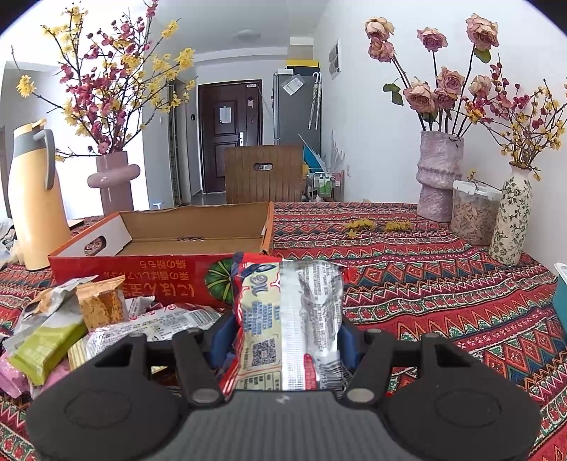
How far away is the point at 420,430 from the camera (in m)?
0.040

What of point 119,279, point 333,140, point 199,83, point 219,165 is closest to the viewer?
point 119,279

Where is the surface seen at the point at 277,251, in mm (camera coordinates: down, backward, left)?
(-7, -436, 11)

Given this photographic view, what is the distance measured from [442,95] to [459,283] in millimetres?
408

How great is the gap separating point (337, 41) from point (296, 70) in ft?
3.229

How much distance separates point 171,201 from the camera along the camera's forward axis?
3332 millimetres

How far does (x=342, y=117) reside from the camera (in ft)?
6.353

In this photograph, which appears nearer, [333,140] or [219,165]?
[333,140]

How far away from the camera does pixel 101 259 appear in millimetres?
260

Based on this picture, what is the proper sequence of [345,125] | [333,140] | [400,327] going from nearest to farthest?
[400,327] → [345,125] → [333,140]

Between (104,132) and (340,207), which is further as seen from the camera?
(340,207)

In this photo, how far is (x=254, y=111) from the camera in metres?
4.201

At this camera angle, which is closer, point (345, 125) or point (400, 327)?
point (400, 327)

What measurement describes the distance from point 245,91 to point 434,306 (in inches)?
190.93

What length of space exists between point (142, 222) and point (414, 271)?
500 mm

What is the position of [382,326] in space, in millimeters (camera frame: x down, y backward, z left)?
(74, -258, -103)

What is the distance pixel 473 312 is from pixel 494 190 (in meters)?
0.339

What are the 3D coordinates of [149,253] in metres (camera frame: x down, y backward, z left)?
(-0.005, -0.436, 0.245)

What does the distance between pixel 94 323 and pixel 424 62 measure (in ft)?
3.894

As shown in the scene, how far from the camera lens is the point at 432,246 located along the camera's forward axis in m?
0.454

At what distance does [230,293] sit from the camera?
28.4cm

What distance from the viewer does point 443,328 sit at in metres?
0.244

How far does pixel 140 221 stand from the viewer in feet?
1.549
